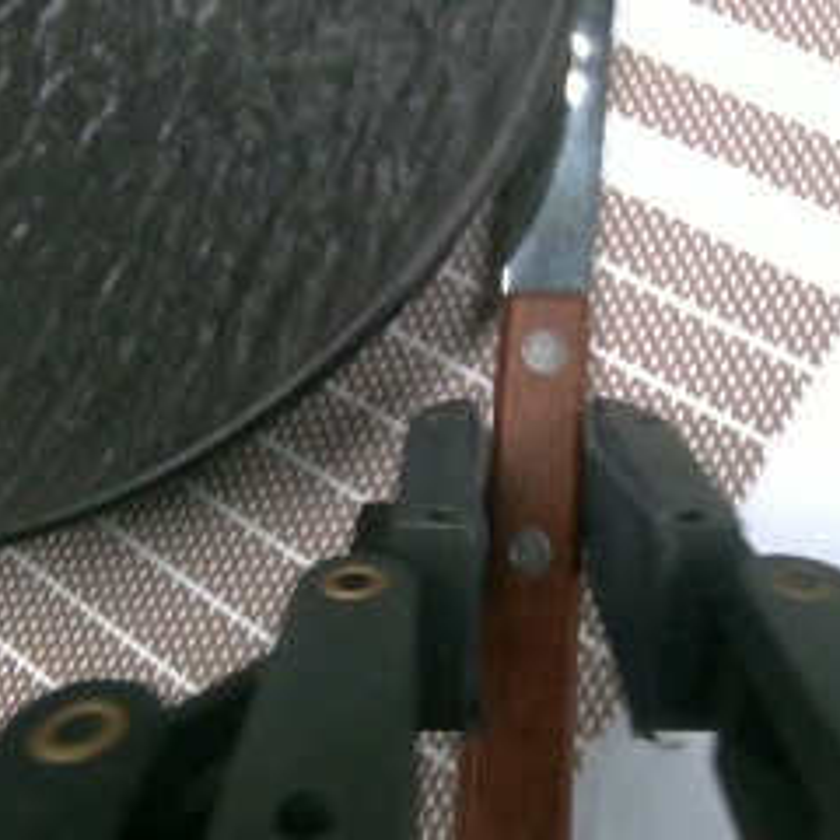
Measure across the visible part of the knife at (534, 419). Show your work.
Actual size ≈ 1.1 cm
Opposite edges: (493, 417), (580, 422)
Size in the image = sqrt((580 - 493)^2 + (422 - 417)^2) = 87 px
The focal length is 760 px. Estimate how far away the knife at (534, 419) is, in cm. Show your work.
Distance from the camera = focal length * actual size / size in the image = 760 * 1.1 / 87 = 9.6 cm
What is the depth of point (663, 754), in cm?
10.8
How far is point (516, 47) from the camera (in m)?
0.10
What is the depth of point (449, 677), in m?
0.07
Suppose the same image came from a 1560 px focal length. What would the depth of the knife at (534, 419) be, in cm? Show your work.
Distance from the camera = focal length * actual size / size in the image = 1560 * 1.1 / 87 = 19.7 cm
